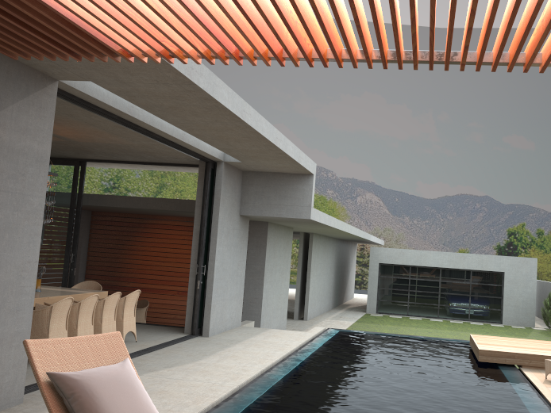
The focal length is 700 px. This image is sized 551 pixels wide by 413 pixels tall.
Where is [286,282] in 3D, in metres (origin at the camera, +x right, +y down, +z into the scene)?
(0.31, 2.15, 19.91)

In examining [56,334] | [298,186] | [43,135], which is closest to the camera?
[43,135]

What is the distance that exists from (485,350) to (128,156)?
7.48 m

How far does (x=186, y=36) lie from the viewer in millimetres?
4807

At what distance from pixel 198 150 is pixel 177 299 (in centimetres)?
692

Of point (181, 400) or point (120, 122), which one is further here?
point (120, 122)

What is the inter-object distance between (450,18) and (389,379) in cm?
689

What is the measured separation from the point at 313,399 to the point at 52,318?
11.5 ft

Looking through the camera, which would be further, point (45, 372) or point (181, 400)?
point (181, 400)

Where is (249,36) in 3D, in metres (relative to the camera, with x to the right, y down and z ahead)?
(-0.17, -1.15, 4.70)

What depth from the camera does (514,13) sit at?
3780 mm

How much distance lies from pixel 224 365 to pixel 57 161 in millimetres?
6866

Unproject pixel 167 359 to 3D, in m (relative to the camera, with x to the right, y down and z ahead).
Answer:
(-1.54, 2.20, 10.30)

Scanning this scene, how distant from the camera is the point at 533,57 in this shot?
4.56 metres

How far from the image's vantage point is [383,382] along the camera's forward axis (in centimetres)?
957

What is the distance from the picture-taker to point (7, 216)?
6.66 metres

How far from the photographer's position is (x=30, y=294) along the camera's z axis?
7134 mm

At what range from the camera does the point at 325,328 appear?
628 inches

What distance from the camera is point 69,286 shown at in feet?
47.9

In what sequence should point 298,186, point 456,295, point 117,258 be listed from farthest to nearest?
point 456,295 → point 117,258 → point 298,186

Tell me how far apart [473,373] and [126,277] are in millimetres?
10143

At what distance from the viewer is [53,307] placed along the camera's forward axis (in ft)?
29.8

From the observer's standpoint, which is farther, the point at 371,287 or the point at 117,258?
the point at 371,287
